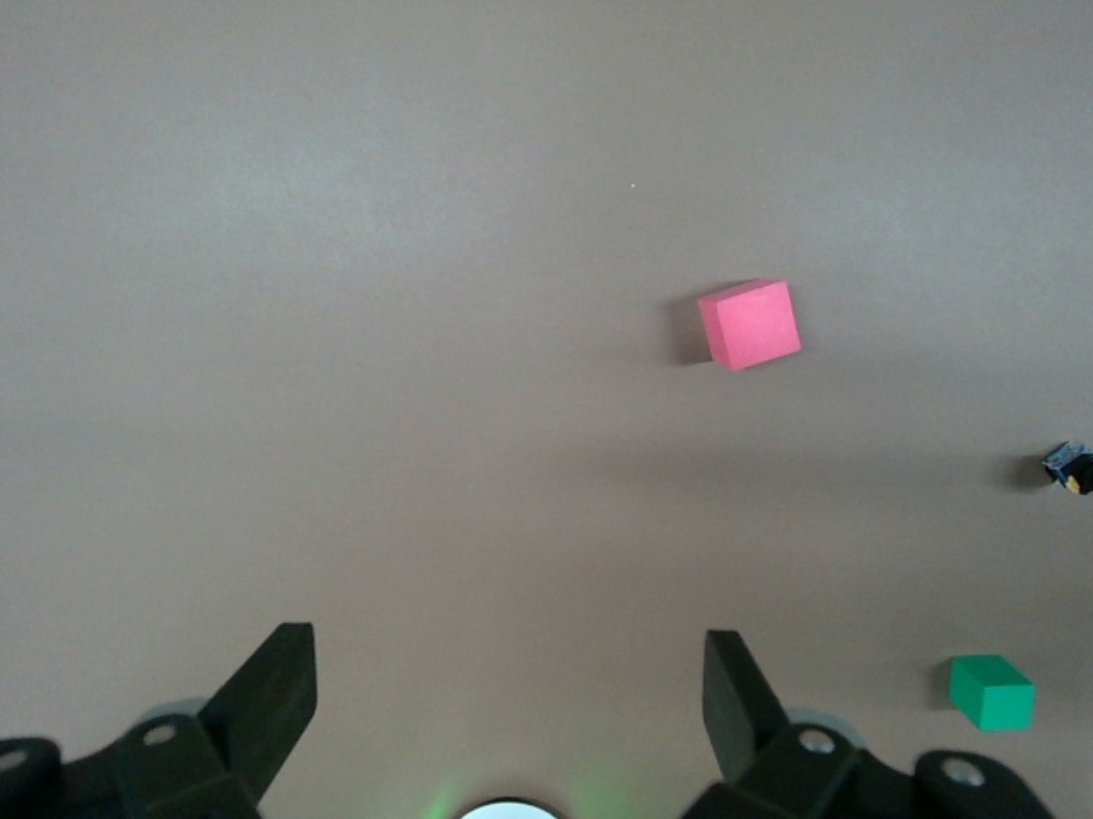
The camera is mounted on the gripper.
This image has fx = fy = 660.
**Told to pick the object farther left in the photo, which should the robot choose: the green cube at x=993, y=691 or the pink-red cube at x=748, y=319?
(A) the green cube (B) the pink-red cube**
(B) the pink-red cube

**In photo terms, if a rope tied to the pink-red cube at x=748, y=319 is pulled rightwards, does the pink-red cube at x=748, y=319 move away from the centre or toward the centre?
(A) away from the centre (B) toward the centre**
(A) away from the centre

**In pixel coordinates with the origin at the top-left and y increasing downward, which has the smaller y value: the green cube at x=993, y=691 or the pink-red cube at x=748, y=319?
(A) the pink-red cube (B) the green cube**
(A) the pink-red cube

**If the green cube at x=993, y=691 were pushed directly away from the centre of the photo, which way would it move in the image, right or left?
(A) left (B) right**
(B) right

